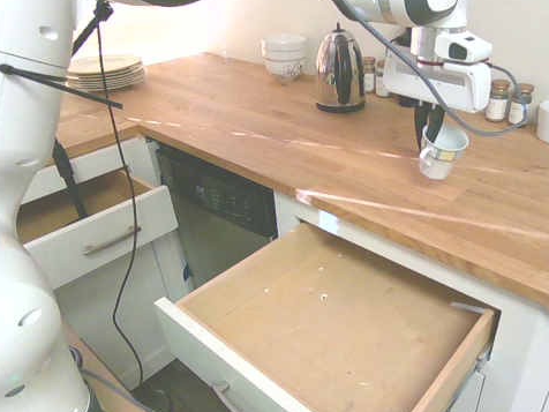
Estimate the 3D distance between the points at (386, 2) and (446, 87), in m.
0.179
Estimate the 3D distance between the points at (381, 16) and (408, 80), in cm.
15.3
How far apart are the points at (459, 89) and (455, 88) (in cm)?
0.9
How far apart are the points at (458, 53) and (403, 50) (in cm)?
12.2
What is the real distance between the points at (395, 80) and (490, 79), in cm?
17.2
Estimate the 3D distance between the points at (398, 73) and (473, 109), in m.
0.158
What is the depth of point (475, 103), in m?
0.710
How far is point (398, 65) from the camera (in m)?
0.796
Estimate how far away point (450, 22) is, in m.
0.687
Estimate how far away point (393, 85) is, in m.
0.816
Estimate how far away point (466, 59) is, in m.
0.683
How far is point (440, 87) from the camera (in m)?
0.748
